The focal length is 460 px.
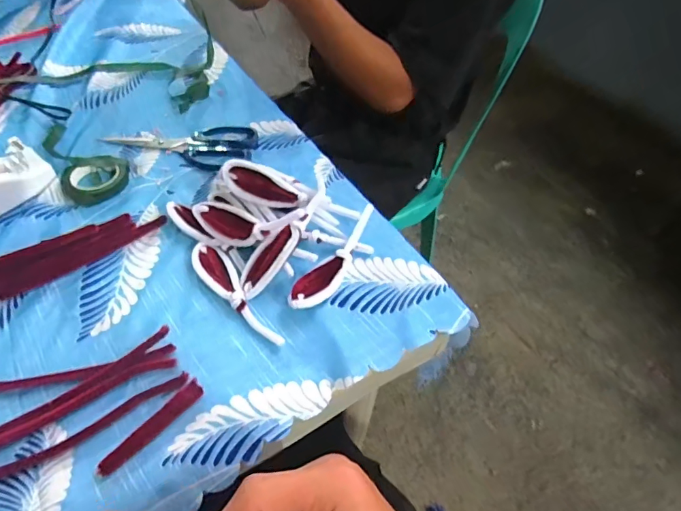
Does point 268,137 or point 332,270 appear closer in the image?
point 332,270

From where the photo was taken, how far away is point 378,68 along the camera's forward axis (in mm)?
599

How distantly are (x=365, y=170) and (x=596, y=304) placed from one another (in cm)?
78.1

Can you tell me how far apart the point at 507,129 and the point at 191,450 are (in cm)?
157.9

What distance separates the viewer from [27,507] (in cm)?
27.5

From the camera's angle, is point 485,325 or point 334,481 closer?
point 334,481

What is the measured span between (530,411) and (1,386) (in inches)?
40.67

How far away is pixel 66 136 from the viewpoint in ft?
1.65

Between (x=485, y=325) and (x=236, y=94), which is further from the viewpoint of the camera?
(x=485, y=325)

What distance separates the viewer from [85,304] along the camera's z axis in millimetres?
373

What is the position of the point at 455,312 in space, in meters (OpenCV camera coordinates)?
(0.094, 0.047, 0.381)

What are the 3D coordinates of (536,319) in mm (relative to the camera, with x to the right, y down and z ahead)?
(505, 164, 1202)

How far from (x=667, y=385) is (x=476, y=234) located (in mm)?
576

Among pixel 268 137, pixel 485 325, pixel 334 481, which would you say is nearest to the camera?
pixel 334 481

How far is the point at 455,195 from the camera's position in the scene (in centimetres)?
138.2

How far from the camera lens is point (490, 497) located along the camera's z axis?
0.95m

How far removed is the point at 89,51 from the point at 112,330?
48.4 centimetres

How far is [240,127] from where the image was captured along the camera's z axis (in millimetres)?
533

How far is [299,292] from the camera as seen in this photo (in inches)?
14.38

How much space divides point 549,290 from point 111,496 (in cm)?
119.8

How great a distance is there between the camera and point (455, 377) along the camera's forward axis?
1073mm

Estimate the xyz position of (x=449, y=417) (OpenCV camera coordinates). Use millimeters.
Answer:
(242, 360, 1031)

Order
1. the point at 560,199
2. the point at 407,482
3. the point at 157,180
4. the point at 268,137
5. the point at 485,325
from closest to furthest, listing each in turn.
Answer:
the point at 157,180, the point at 268,137, the point at 407,482, the point at 485,325, the point at 560,199
